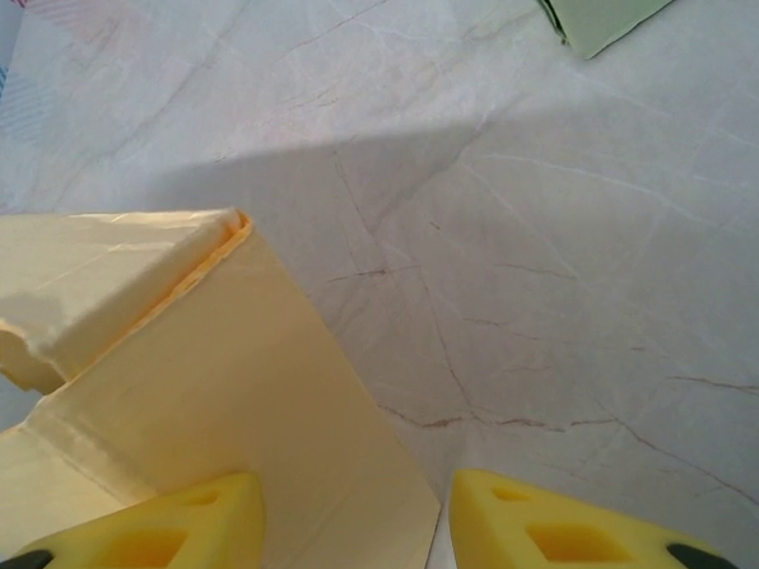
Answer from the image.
If the cardboard near <217, 376> gets towed away from the middle of the image, which side goes first, right or left?
A: right
B: left
B

Could the gripper sweep through the whole right half of the photo and hit the part of the cardboard near <217, 376>?
A: yes
B: no
B

